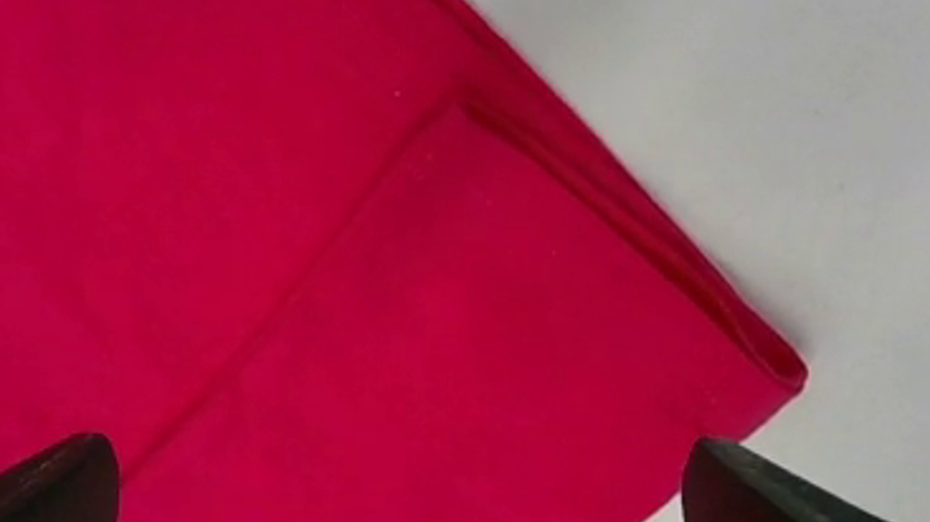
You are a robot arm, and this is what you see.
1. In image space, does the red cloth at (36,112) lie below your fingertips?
no
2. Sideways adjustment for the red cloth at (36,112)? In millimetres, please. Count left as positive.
91
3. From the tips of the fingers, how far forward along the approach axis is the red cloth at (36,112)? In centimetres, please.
12.4
